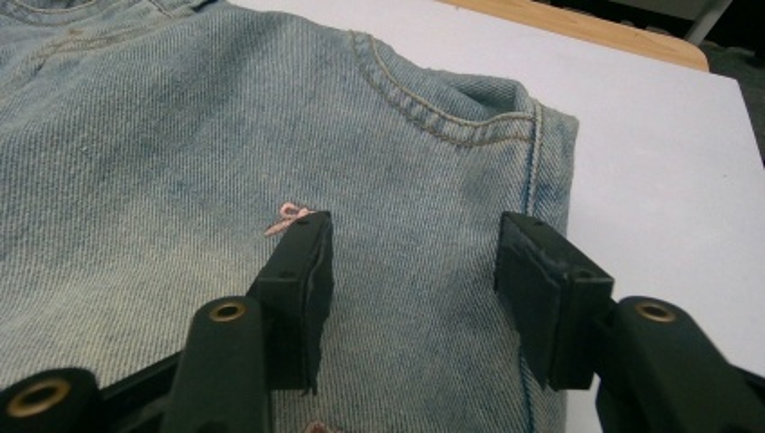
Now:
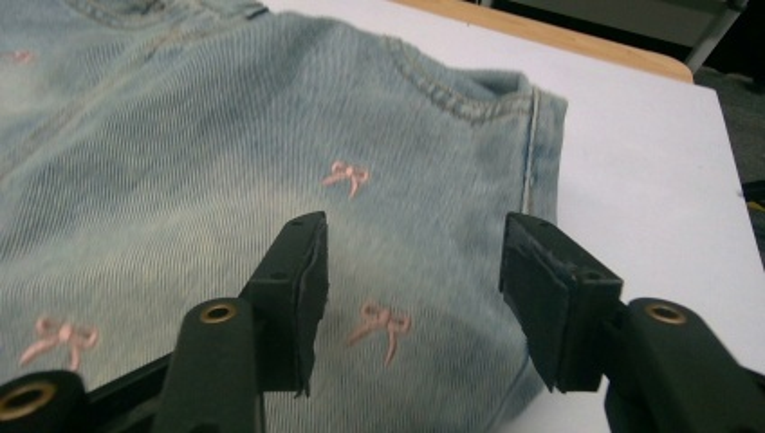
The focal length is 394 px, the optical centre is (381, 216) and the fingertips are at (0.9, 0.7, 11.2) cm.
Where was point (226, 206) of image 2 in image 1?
[137, 274]
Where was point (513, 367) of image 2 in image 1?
out of view
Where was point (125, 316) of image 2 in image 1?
out of view
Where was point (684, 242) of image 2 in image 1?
[710, 272]
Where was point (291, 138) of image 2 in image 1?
[227, 173]
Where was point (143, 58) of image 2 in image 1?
[29, 73]
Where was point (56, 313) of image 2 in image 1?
out of view
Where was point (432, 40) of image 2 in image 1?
[411, 30]
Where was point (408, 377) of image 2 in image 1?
out of view
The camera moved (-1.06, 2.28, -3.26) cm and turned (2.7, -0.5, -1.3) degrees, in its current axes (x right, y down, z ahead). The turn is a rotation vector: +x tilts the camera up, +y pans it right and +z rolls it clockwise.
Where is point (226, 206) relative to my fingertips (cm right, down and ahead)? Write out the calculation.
Match in image 1: (137, 274)
Lens distortion: small
Corrected for the turn = (137, 274) rotated by (-2.7, 0.5, 1.3) degrees = (138, 287)
Shift in x = 138 - 226 = -88 px
Pixels from centre = 138 - 381 = -243 px
Depth = (focal length × move right - pixels from centre × move ahead) / shift = (394 × (-1.06) - (-243) × (-3.26)) / (-88) = (-417.64 - 792.18) / (-88) = -1209.82 / (-88) = 13.7 cm
Right of the camera = (x - centre x) × depth / focal length = (226 - 381) × 13.7 / 394 = -5.4 cm
Down from the camera = (y - centre y) × depth / focal length = (206 - 216) × 13.7 / 394 = -0.3 cm
From the fingertips = (right, down, depth) - fingertips = (-5.4, -0.3, 13.7) - (0.9, 0.7, 11.2) = (-6.3, -1.0, 2.5) cm
Between the fingers? no
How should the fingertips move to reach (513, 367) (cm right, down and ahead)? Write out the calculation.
Match in image 1: out of view, so can't triangulate
Estimated depth ≈ 10.3 cm
Right of the camera = (x - centre x) × depth / focal length = (513 - 381) × 10.3 / 394 = 3.5 cm
Down from the camera = (y - centre y) × depth / focal length = (367 - 216) × 10.3 / 394 = 3.9 cm
From the fingertips = (right, down, depth) - fingertips = (3.5, 3.9, 10.3) - (0.9, 0.7, 11.2) = (2.6, 3.2, -0.9) cm
Between the fingers? no
